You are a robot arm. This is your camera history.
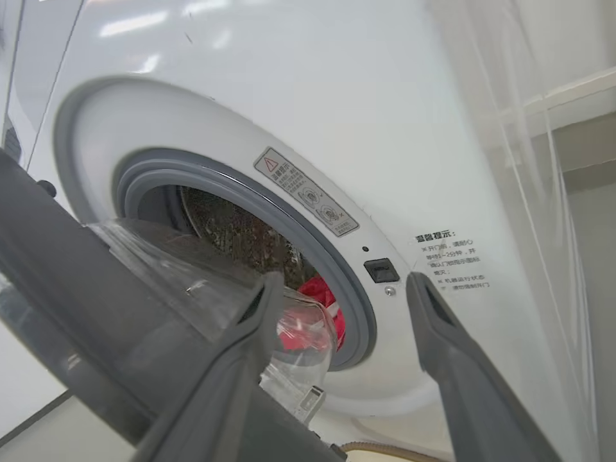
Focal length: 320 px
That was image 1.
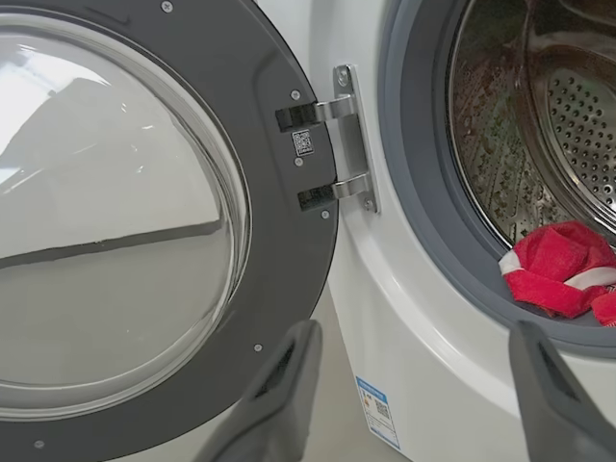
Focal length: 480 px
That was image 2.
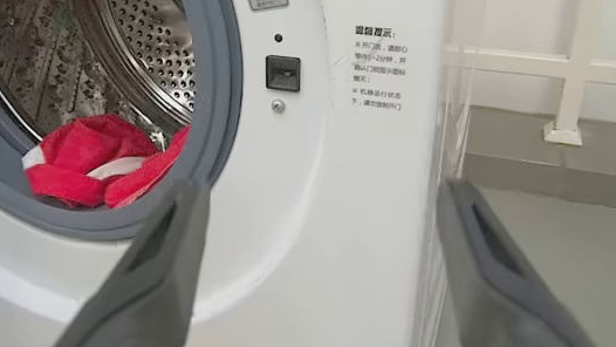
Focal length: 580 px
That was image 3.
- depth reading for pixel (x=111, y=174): 52 centimetres.
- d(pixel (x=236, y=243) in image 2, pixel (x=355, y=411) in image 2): 47 centimetres.
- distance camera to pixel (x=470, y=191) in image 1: 15 centimetres.
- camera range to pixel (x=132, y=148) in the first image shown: 29 centimetres.
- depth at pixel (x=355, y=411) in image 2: 79 centimetres.
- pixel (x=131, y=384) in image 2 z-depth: 46 centimetres.
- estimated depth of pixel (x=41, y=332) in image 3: 53 centimetres.
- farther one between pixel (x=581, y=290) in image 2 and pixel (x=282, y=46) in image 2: Pixel (x=282, y=46) in image 2.
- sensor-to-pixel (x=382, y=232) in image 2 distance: 51 centimetres.
